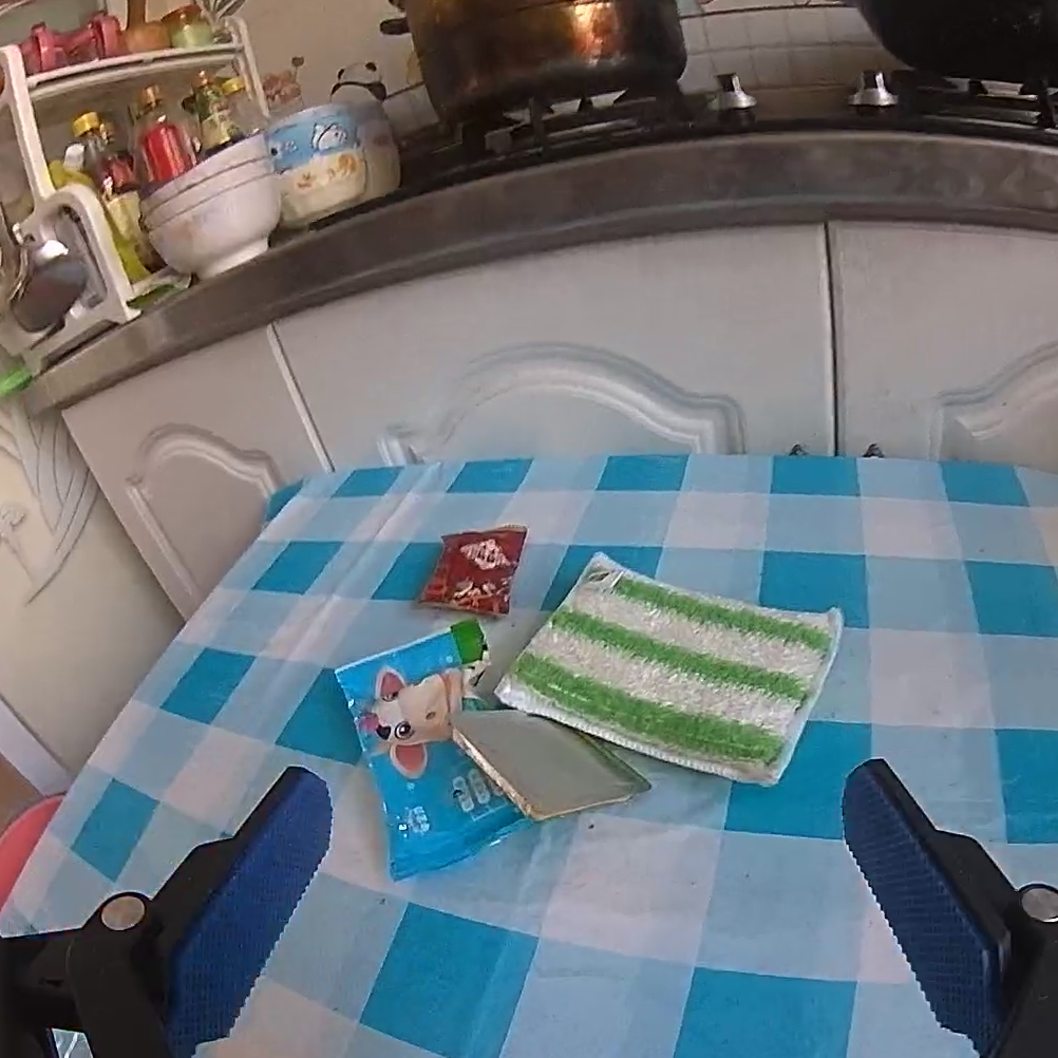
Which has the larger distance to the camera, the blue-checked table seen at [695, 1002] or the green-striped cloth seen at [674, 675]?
green-striped cloth
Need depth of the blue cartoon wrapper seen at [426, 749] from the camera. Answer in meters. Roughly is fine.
0.27
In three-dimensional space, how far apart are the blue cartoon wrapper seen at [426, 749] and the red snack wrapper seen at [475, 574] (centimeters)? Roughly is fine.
12
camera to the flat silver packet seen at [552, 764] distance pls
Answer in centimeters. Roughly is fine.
24
